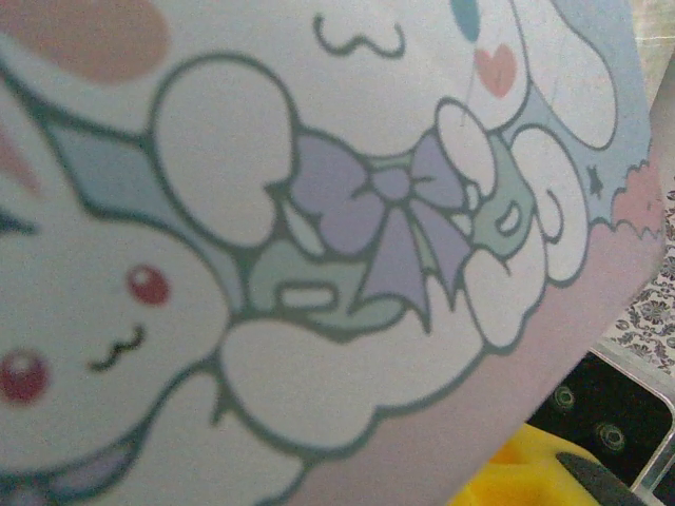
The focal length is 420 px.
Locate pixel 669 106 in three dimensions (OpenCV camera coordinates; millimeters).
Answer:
(448, -198, 543)

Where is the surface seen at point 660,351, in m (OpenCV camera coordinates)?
(0.416, 0.120, 0.516)

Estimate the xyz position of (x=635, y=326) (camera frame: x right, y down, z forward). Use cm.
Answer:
(39.8, 9.1, 53.6)

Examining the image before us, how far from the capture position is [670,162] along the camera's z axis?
1.755 feet

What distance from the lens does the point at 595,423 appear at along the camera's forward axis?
0.138m

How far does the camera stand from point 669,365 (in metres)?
0.509

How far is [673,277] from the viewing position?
0.517 metres

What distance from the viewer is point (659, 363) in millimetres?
515

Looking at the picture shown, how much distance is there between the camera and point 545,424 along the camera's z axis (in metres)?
0.153

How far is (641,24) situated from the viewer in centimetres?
37.8

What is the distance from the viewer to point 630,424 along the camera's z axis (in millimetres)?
129

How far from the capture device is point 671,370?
50.7cm
